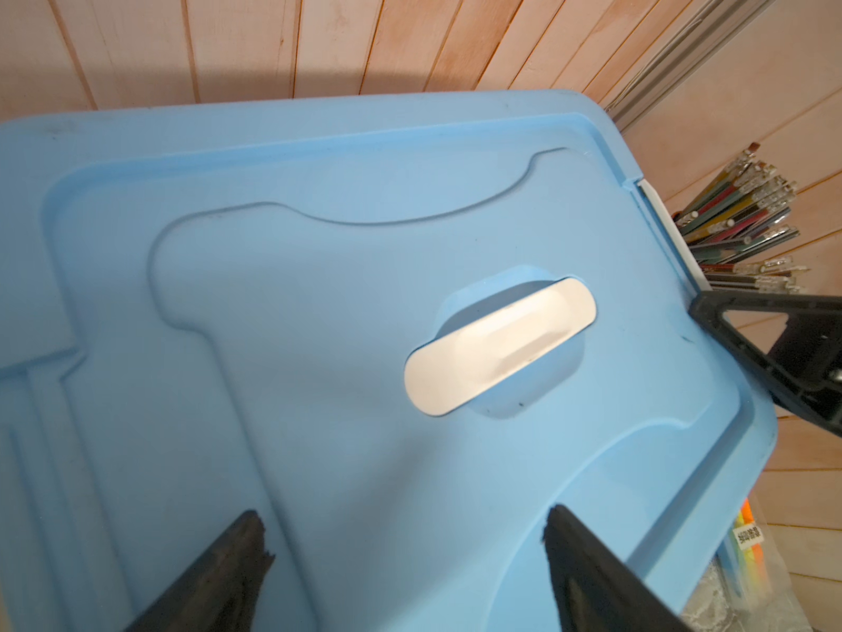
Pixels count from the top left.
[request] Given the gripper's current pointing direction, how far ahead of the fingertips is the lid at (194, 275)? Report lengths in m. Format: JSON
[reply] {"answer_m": 0.046}
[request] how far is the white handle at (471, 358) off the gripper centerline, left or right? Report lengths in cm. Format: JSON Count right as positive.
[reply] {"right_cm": 2.9}
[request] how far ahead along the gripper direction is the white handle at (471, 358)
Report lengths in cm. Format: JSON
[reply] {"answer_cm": 5.8}
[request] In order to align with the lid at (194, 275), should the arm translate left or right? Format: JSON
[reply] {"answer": "left"}
